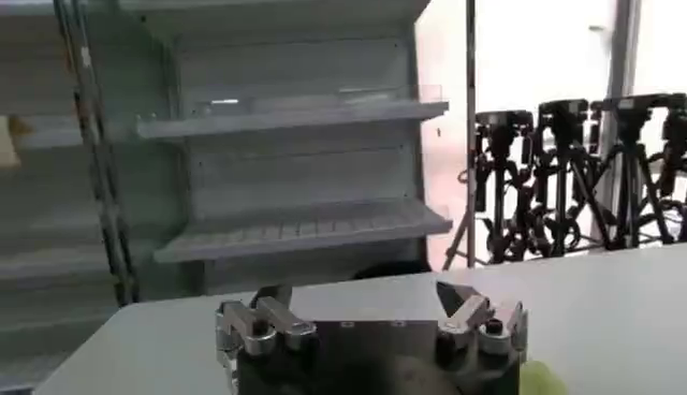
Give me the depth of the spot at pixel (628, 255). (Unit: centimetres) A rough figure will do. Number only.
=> 62
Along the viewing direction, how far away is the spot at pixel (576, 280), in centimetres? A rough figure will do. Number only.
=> 55
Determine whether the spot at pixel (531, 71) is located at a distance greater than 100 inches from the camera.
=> no
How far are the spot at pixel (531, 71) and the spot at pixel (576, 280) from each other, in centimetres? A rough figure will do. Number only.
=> 146
